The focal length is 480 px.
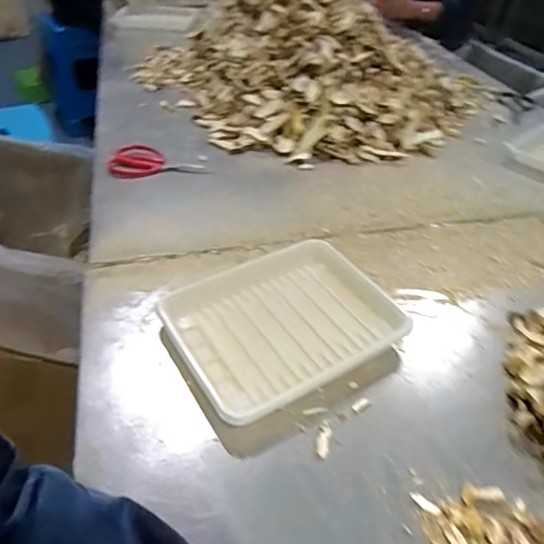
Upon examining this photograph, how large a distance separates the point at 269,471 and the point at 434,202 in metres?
0.561

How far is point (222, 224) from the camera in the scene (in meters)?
0.742

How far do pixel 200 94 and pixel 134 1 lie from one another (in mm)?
693

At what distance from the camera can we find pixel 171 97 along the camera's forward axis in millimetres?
1080

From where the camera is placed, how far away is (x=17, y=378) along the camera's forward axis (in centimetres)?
92.4

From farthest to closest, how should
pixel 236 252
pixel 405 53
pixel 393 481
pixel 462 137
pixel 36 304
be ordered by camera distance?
pixel 405 53
pixel 462 137
pixel 36 304
pixel 236 252
pixel 393 481

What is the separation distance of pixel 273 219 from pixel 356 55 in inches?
17.90

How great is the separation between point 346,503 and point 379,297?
244 millimetres

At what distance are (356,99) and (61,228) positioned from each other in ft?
2.494

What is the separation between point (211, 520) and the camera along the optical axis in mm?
429

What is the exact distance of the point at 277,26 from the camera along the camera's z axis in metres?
1.048

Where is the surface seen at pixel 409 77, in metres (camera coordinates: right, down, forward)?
(0.292, -0.412, 1.014)

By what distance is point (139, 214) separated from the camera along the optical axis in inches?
29.50

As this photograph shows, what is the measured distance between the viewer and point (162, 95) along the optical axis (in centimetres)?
109.6

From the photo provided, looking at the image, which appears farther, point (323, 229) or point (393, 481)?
point (323, 229)

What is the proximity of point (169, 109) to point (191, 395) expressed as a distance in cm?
72.0

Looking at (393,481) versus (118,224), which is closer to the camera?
(393,481)

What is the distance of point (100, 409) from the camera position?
50.4cm

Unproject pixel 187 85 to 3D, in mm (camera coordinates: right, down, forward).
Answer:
(-198, -439, 1125)

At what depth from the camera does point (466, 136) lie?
1024 millimetres

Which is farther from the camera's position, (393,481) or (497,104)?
(497,104)

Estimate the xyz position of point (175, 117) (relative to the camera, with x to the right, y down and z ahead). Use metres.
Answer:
(-0.207, -0.329, 1.019)

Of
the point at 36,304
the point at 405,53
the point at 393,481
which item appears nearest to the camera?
the point at 393,481
